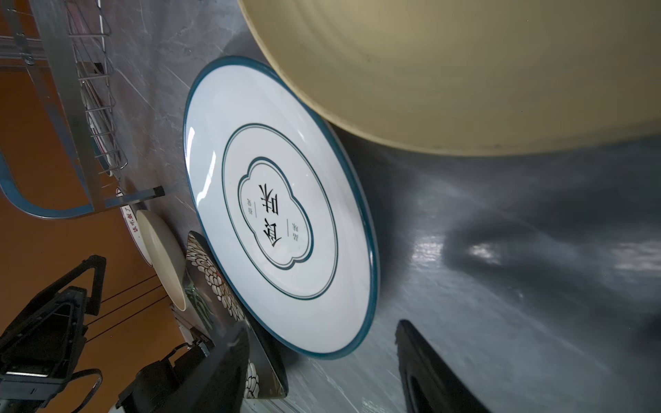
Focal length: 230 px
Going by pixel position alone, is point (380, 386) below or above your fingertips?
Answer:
Point (380, 386) appears below the fingertips in the image.
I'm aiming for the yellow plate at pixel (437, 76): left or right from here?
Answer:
Right, no doubt.
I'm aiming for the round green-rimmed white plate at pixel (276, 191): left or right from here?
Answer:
Left, no doubt.
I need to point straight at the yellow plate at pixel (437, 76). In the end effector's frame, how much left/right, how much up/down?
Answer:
Move the gripper 41mm right and 87mm up.
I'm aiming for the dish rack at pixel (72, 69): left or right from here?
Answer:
Left, no doubt.
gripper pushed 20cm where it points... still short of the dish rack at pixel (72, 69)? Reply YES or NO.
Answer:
NO
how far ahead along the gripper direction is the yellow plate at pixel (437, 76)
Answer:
Around 26mm to go.
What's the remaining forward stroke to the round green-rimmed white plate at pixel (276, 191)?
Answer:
The round green-rimmed white plate at pixel (276, 191): 94mm.
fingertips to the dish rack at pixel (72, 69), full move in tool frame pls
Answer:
It's 166mm left, 91mm up and 116mm forward.
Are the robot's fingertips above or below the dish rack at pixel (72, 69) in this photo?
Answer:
In the photo, the robot's fingertips are below the dish rack at pixel (72, 69).
